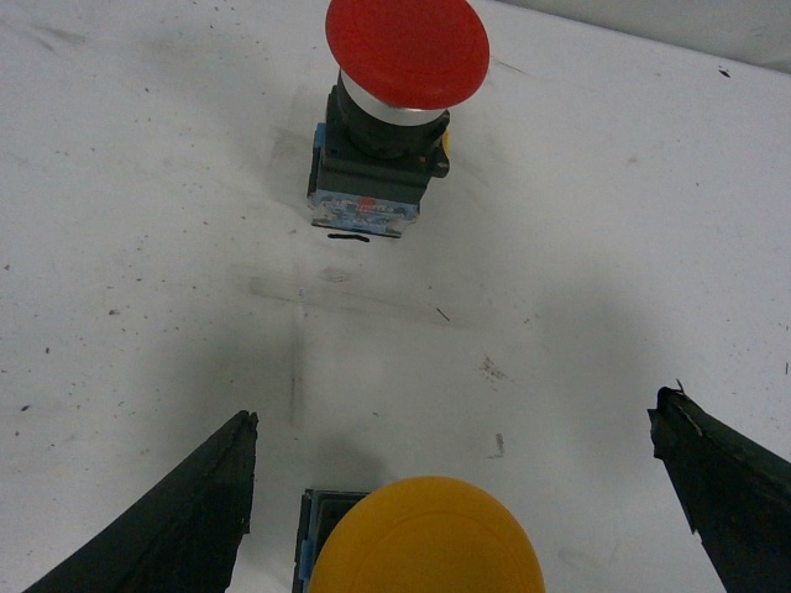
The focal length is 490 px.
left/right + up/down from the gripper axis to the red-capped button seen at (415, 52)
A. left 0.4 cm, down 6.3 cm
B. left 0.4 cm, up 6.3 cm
B
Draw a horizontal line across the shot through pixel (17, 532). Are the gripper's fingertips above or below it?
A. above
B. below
A
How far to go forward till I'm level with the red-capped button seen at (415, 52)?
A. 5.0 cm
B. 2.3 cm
A
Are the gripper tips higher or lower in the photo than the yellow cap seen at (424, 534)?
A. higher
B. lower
A
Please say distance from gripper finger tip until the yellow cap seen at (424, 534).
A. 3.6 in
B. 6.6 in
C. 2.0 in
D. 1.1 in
D
